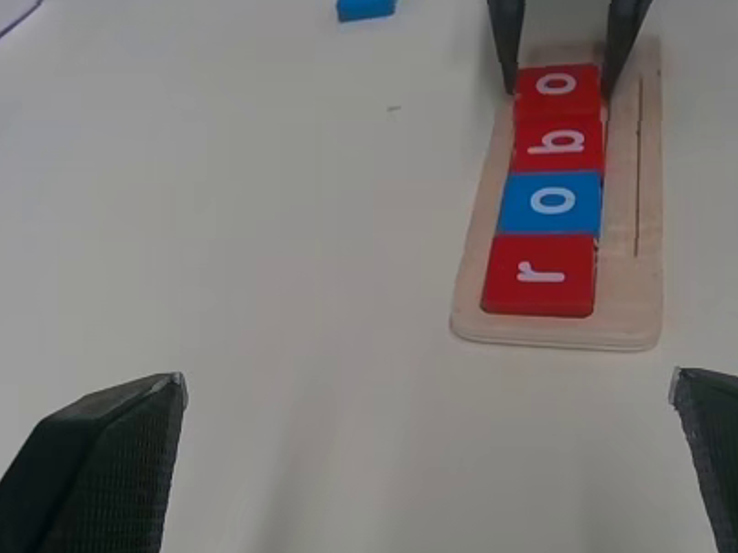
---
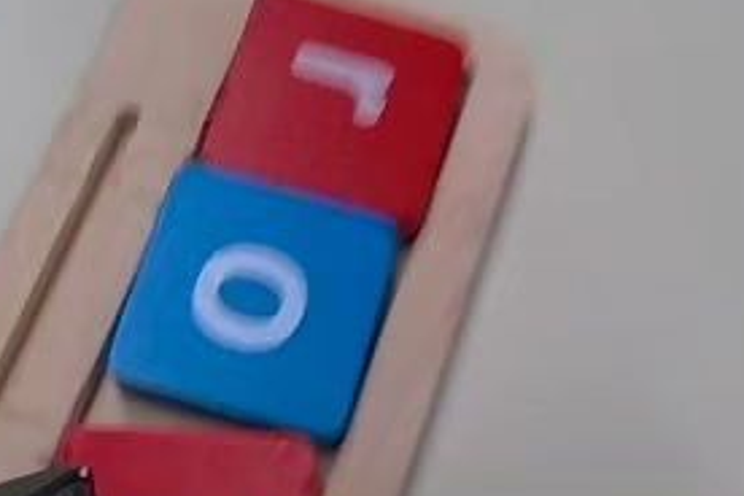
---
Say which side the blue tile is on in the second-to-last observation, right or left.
right
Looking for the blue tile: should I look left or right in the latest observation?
left
